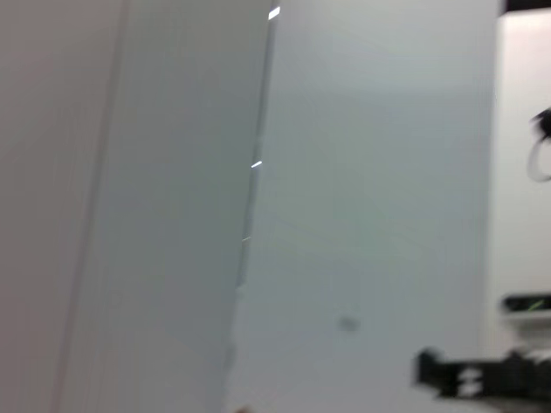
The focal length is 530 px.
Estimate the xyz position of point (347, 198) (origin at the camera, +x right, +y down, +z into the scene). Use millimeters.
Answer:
(126, -14, 928)

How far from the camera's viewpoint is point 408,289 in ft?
2.903

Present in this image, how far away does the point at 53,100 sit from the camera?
0.481 meters

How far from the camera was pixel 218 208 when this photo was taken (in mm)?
770

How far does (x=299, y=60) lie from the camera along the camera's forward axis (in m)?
0.976

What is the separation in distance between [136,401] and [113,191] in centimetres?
24.2

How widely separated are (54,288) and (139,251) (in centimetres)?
12.7

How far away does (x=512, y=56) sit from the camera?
171.3 cm

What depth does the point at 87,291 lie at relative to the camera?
52.7cm

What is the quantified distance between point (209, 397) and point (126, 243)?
30.5cm

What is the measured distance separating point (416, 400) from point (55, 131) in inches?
26.83

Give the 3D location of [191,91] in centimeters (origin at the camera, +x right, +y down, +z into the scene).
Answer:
(-10.8, -14.9, 68.8)

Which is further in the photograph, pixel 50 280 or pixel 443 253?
pixel 443 253

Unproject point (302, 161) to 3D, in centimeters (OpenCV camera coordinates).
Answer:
(4.9, -8.2, 95.4)

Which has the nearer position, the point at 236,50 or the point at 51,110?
the point at 51,110

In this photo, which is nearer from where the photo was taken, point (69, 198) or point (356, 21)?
point (69, 198)

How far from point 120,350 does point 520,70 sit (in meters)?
1.576

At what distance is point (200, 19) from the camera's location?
2.307 ft

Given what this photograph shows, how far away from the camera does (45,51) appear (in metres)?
0.471

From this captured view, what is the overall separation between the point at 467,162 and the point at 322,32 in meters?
0.347

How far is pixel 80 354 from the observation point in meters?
0.520
